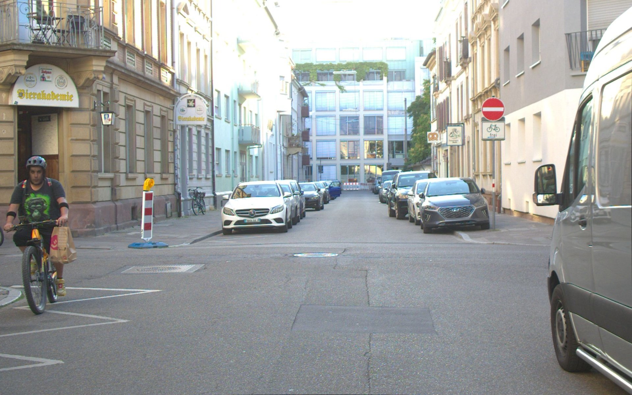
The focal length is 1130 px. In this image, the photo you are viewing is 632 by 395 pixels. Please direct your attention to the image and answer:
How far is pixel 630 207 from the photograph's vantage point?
21.6 feet

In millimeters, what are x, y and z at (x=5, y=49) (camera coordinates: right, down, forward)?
(-7104, -3299, 25967)

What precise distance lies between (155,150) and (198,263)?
17.6m

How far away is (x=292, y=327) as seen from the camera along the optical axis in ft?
36.1

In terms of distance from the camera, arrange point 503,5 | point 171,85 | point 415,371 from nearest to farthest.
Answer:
1. point 415,371
2. point 171,85
3. point 503,5

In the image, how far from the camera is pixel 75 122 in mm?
27583

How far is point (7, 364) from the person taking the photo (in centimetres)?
905

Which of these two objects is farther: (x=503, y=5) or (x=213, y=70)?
(x=213, y=70)

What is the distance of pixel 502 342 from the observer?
10.3 meters

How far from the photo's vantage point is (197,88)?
43.6 meters

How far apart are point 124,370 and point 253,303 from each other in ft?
14.0

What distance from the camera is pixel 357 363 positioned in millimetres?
8887

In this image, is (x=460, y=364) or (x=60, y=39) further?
(x=60, y=39)

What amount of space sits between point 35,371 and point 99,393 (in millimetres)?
1162

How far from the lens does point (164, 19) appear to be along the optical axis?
37501mm

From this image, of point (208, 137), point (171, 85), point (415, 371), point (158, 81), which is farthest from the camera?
point (208, 137)

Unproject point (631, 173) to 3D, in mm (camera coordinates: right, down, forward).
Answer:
(1837, -117, 6529)

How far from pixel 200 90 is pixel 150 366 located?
3699cm

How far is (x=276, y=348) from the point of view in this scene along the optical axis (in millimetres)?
9574

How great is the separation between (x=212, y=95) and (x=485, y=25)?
500 inches

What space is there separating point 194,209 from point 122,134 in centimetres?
1270

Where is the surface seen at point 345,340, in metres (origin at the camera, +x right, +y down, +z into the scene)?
(0.29, 1.31, 10.16)

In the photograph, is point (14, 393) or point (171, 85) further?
point (171, 85)
